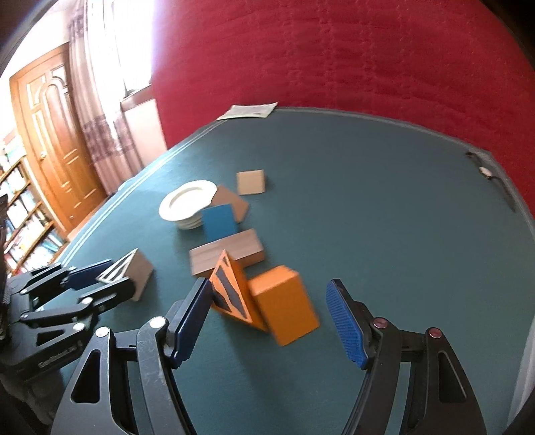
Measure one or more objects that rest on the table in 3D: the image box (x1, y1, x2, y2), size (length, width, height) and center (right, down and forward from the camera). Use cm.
orange rectangular block: [248, 265, 320, 346]; [4.3, 3.1, 3.0]; [1.1, 5.6, 12.4] cm

